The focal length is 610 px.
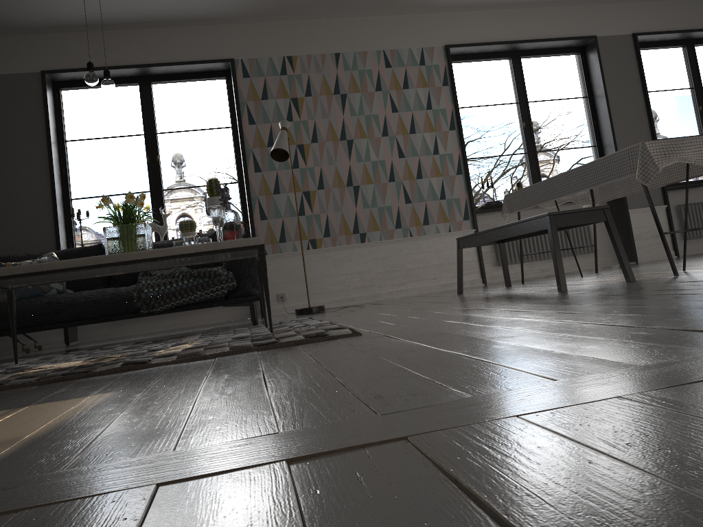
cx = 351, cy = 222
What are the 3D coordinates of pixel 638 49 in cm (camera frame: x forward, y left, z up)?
(701, -332, 200)

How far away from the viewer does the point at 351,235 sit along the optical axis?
618cm

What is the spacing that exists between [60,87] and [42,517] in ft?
20.3

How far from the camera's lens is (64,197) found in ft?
19.5

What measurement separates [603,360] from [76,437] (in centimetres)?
99

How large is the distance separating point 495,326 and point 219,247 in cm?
153

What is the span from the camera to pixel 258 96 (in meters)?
6.19

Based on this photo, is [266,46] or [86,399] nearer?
[86,399]

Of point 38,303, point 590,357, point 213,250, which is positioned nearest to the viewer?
point 590,357

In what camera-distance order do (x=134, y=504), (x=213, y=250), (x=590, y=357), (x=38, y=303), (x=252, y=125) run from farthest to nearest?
(x=252, y=125) > (x=38, y=303) > (x=213, y=250) > (x=590, y=357) > (x=134, y=504)

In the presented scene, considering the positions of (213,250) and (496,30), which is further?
(496,30)

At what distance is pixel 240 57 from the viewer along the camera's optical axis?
6208mm

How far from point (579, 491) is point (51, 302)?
13.7 feet

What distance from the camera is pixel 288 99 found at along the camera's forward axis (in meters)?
6.24

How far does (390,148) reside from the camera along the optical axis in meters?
6.37

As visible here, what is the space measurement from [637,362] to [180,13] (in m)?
5.70

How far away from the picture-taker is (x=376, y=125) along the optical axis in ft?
20.9

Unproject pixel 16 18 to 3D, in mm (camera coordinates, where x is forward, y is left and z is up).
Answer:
(5529, 3046, 1850)

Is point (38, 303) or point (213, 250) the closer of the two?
point (213, 250)

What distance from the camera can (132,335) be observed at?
5.76 metres

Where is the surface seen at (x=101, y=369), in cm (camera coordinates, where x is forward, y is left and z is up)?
(228, 94, -55)

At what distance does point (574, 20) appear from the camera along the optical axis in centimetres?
695

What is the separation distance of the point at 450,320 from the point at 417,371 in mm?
1227
